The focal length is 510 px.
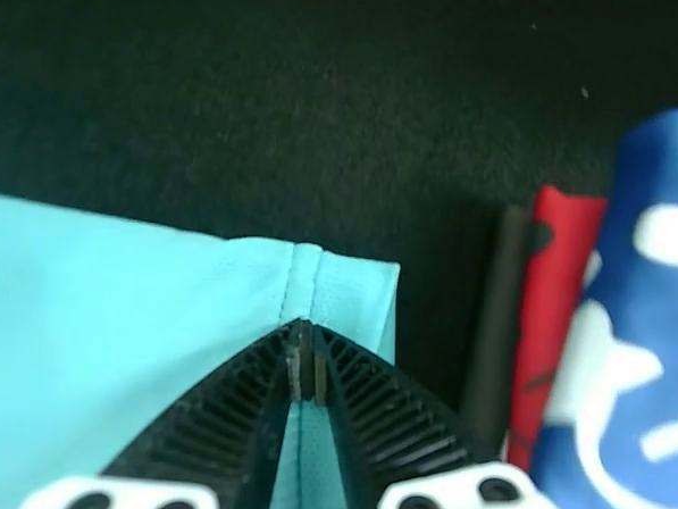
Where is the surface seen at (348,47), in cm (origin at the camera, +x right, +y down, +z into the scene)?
(0.2, -5.6, 13.8)

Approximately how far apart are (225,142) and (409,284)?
0.204 feet

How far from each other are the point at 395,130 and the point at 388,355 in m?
0.061

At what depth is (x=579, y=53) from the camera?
14.8 cm

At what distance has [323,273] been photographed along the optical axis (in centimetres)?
13.2

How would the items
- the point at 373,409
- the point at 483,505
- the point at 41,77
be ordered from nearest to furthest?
the point at 483,505 < the point at 373,409 < the point at 41,77

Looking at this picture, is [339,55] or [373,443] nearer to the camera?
[373,443]

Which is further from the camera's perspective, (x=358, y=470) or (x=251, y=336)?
(x=251, y=336)

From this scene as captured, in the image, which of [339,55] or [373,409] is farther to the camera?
[339,55]

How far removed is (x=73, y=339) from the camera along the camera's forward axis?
11.9 cm

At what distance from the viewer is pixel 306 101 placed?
13.7 centimetres

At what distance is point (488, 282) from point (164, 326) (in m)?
0.085

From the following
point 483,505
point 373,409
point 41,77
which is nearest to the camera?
point 483,505

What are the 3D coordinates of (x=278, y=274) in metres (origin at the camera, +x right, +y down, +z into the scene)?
(-0.015, 0.005, 0.130)

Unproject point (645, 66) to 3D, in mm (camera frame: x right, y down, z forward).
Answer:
(89, -55, 151)

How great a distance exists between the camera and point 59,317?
0.119 m

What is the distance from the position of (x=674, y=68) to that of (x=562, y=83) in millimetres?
36

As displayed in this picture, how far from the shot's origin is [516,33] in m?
0.145

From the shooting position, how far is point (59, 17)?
0.128 m

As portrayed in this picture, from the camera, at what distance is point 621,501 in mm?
84

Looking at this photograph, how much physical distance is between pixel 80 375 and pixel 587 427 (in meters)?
0.106

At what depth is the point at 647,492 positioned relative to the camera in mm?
83

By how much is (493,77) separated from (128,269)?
0.109 metres
